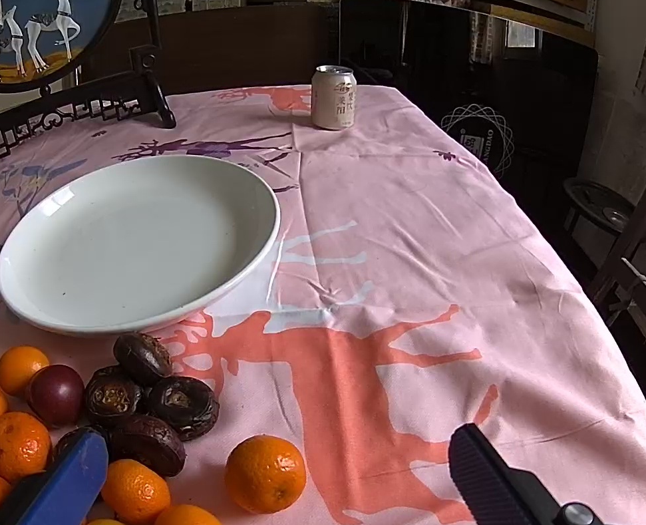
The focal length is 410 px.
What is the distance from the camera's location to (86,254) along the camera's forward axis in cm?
32.8

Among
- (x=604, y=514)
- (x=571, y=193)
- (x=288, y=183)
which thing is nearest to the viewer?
(x=604, y=514)

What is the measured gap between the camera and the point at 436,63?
1.16m

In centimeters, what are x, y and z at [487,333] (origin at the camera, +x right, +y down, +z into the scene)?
(12.3, 4.9, 28.5)

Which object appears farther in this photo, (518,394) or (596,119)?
(596,119)

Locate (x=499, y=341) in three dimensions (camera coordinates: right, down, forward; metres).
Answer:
(0.132, 0.054, 0.280)

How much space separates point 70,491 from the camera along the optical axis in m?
0.07

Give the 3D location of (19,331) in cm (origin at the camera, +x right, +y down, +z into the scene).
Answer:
(-24.2, 4.8, 25.9)

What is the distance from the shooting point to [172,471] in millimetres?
180

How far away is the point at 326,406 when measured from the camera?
0.24 meters

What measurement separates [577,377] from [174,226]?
0.36 metres

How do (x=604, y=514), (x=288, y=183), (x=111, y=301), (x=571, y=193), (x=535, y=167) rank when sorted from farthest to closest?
(x=535, y=167) > (x=571, y=193) > (x=288, y=183) > (x=111, y=301) > (x=604, y=514)

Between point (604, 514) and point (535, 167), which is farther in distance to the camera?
point (535, 167)

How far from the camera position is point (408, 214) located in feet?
1.32

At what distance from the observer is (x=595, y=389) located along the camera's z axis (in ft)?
0.79

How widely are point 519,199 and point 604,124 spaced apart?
487 millimetres

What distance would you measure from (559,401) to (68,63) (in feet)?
2.44

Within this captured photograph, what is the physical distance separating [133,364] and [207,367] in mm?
52

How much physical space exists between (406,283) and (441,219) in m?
0.11

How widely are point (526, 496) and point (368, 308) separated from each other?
0.23 m

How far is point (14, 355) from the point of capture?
0.687 feet

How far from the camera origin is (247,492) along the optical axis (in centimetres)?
16.7

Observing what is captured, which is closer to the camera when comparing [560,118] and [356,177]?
[356,177]
